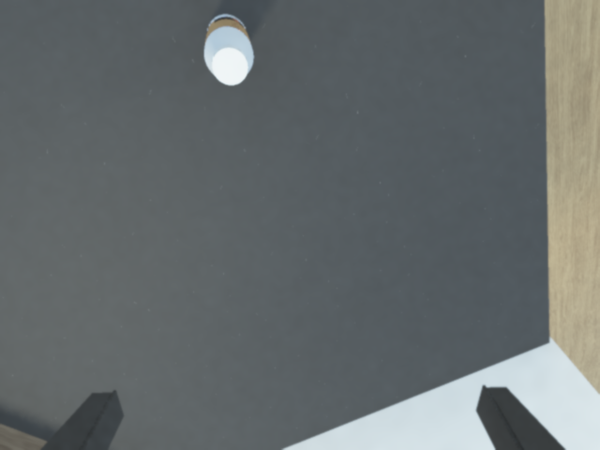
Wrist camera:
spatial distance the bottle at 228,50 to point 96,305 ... 513mm.
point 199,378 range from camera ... 804mm.
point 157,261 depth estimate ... 590mm.
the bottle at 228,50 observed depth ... 307mm.
